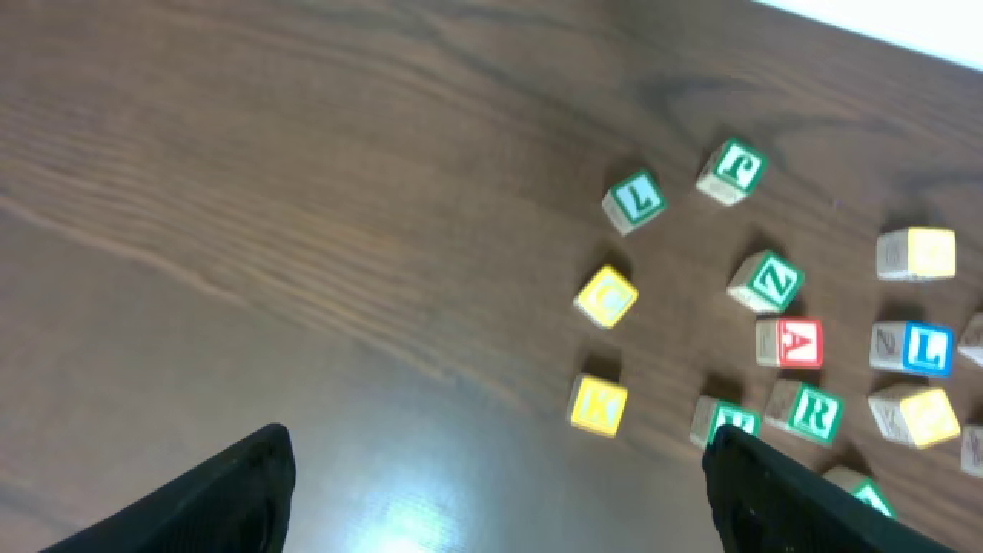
Q1. To make the light-wood cube @ (916, 420)'s bounding box enclose the yellow-faced cube @ (605, 298) as well, do you extend it on the left or right side?
1. left 2. right
A1. 1. left

Q2. If a crop mistakenly cut the light-wood cube @ (916, 420) out of the photo, which half was removed, left or right?
1. right 2. left
A2. 1. right

